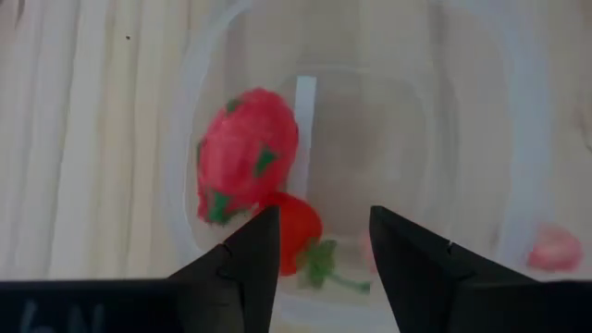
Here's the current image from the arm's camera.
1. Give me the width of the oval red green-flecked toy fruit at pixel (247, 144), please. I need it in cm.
4.6 cm
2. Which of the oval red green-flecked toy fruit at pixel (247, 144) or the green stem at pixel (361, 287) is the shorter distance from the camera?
the oval red green-flecked toy fruit
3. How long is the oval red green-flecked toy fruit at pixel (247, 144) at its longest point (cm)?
7.5 cm
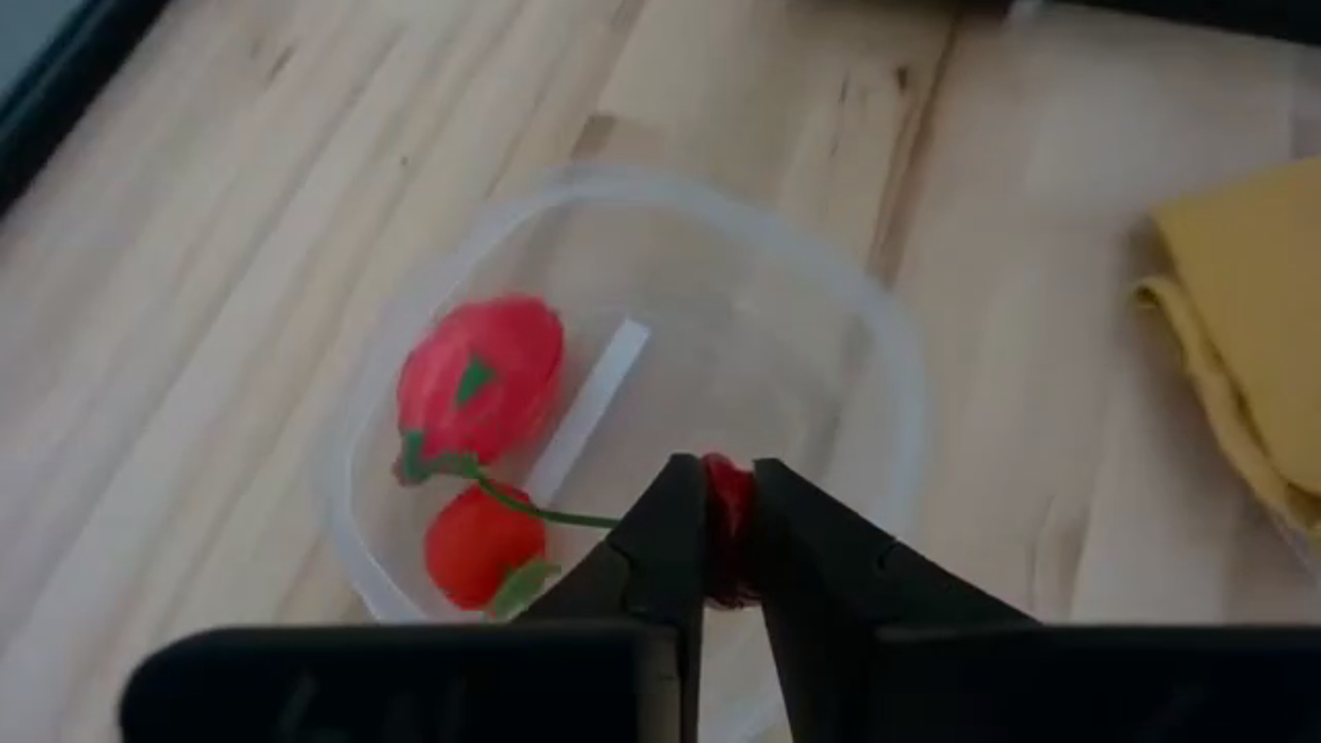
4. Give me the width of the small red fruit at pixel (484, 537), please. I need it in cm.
3.3 cm
